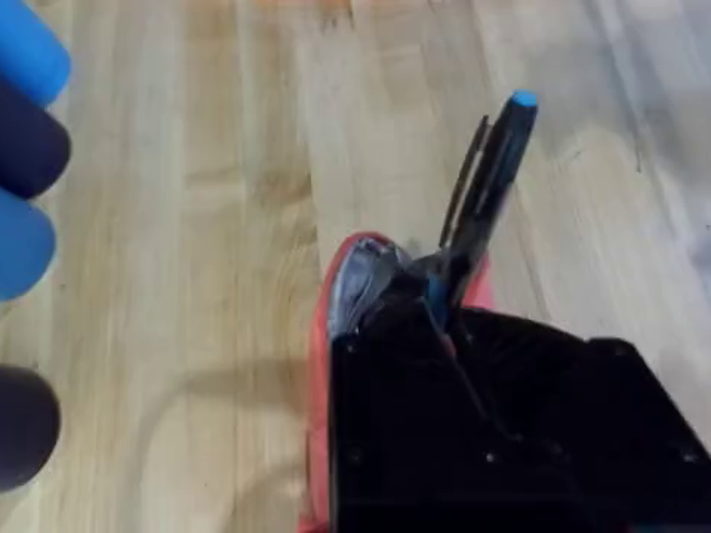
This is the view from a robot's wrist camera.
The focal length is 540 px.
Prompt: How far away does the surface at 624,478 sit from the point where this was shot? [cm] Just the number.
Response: 11

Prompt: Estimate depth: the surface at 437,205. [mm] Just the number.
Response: 368

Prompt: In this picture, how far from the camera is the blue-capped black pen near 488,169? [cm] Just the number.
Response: 17

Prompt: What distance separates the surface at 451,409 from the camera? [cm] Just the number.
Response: 13

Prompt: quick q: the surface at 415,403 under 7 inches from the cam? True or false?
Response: true

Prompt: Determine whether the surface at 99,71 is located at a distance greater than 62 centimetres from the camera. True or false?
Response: false

